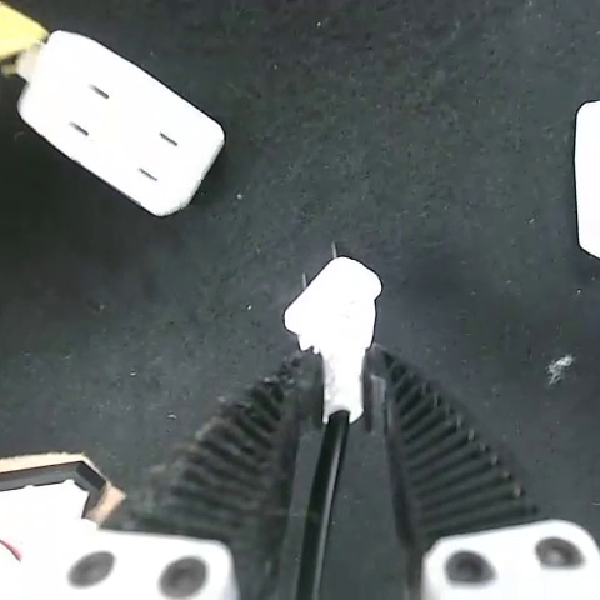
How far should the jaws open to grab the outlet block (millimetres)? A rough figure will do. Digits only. 32
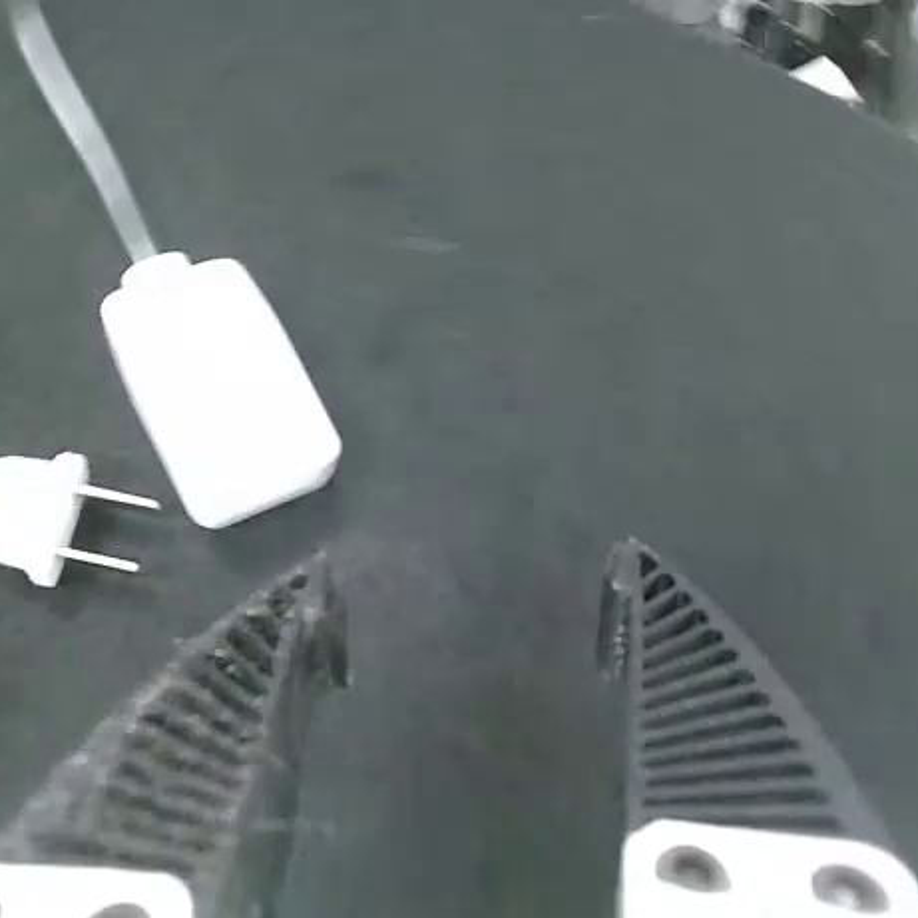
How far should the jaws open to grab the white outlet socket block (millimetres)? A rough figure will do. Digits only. 33
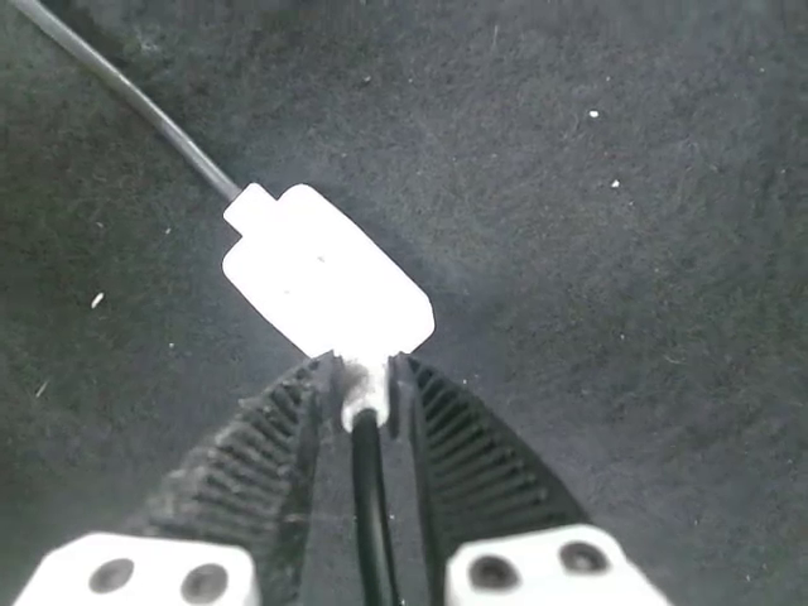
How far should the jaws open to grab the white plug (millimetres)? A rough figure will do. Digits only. 32
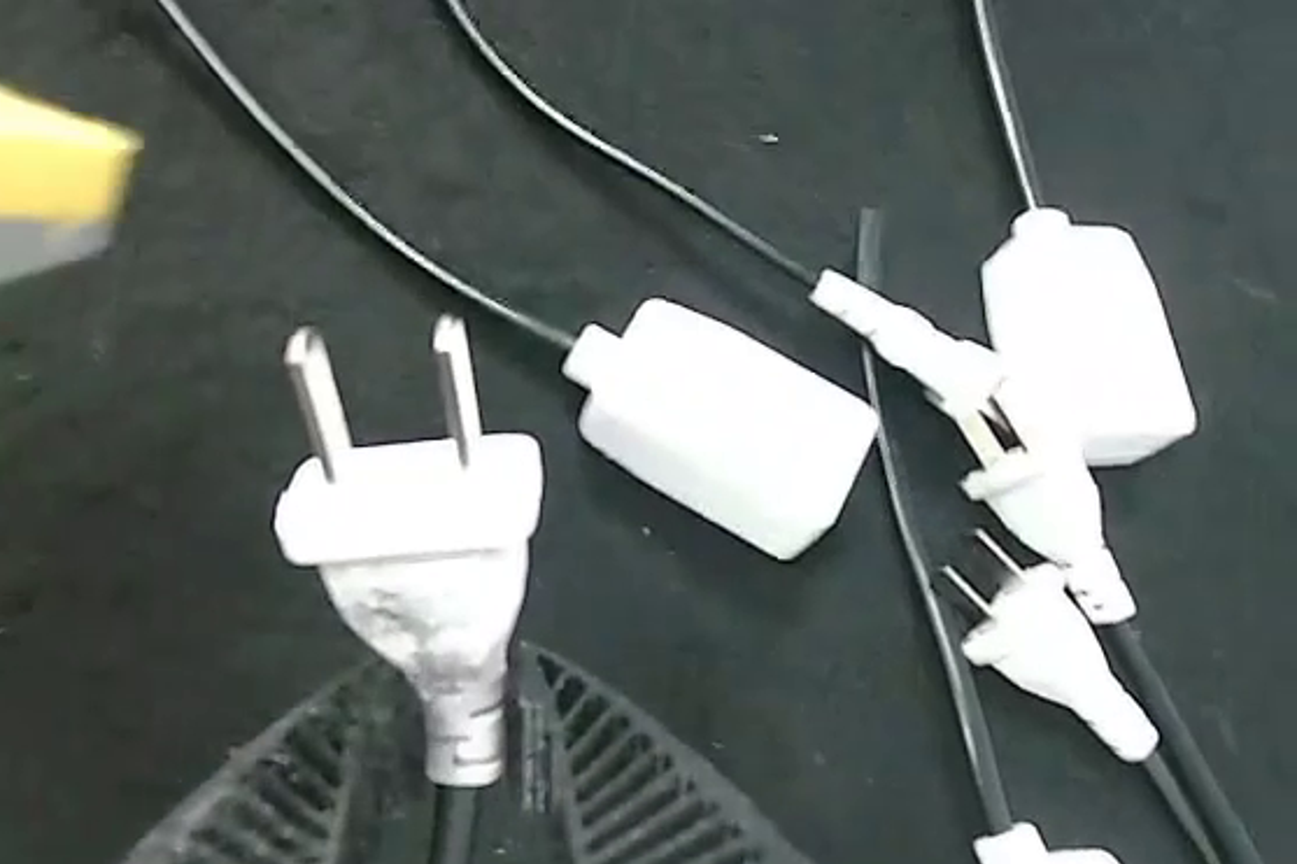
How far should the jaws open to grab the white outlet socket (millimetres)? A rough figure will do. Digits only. 33
